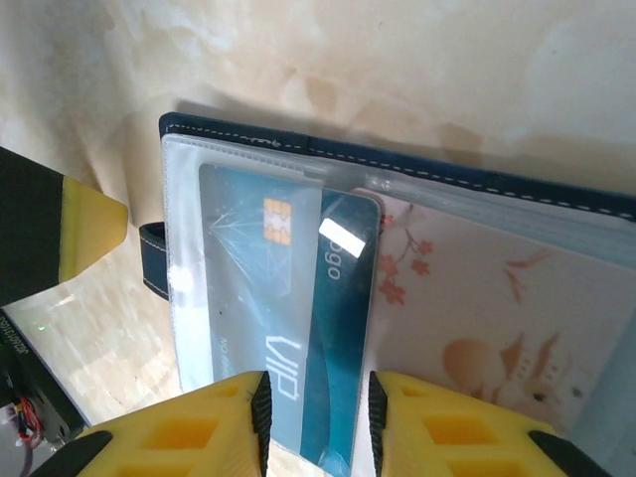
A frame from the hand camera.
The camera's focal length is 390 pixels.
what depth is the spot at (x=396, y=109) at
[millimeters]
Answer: 86
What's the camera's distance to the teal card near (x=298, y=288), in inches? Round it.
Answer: 4
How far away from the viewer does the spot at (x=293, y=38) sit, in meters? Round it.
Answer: 0.10
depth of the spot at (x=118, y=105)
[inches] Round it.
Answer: 6
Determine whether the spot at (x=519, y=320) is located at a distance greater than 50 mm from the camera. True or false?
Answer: True
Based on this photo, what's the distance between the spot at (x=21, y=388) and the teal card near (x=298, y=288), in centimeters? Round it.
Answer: 34
